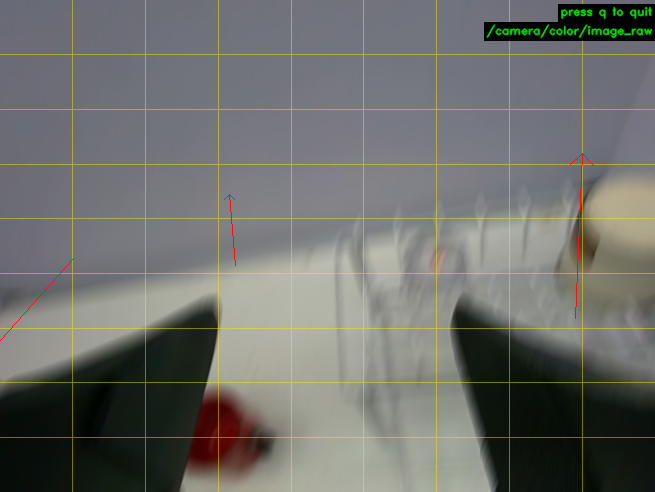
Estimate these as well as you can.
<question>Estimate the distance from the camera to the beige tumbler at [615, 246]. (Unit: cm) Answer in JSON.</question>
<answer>{"estimate_cm": 26.4}</answer>
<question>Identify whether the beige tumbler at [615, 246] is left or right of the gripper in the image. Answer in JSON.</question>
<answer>{"estimate": "right"}</answer>
